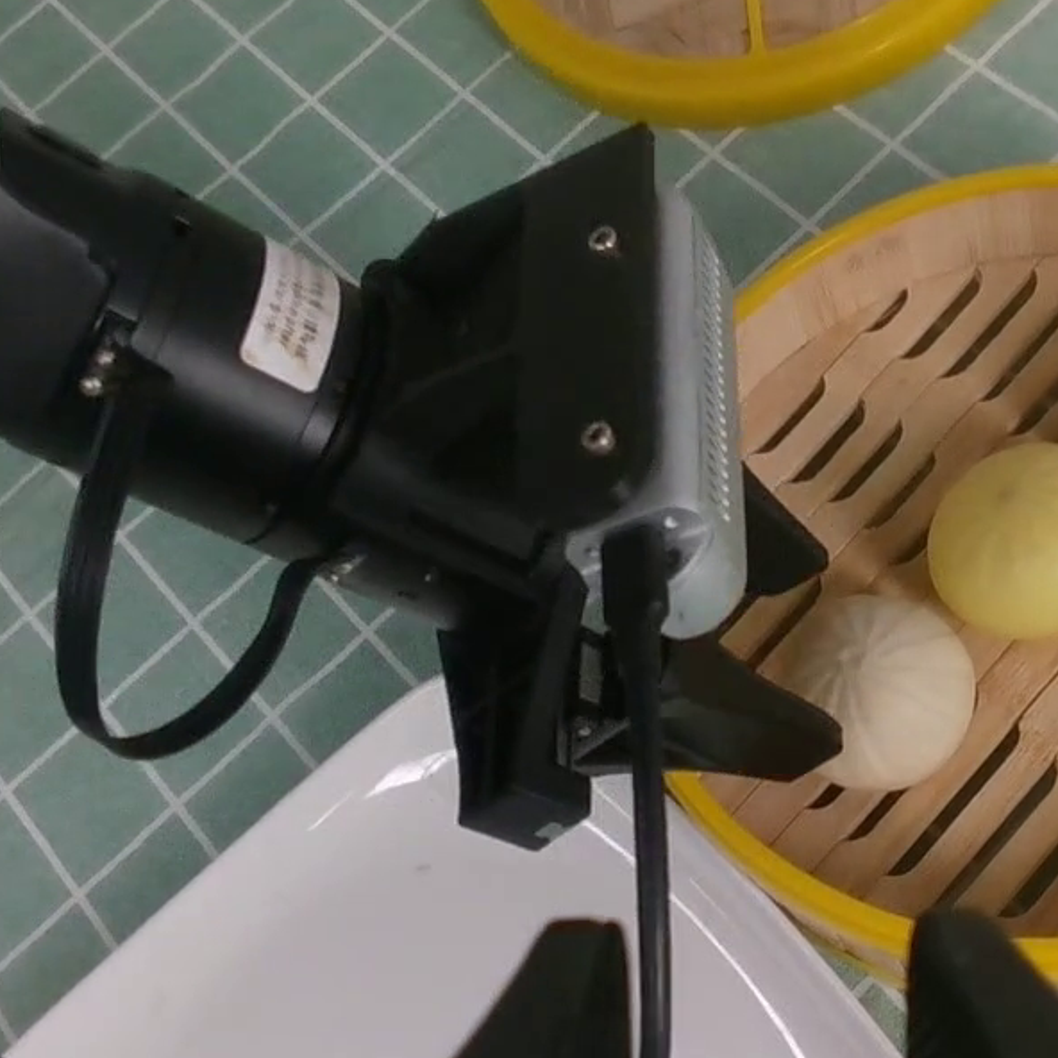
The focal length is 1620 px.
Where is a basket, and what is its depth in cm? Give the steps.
Location: (697, 36)
Edges: (506, 35), (957, 35)
Apparent span = 957 - 506 = 451 px
Physical span: about 16.3 cm
Depth = focal length * physical span / apparent span = 1620 * 16.3 / 451 = 58.5 cm
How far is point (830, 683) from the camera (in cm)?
40.9
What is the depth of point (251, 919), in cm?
48.0
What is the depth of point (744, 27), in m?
0.560
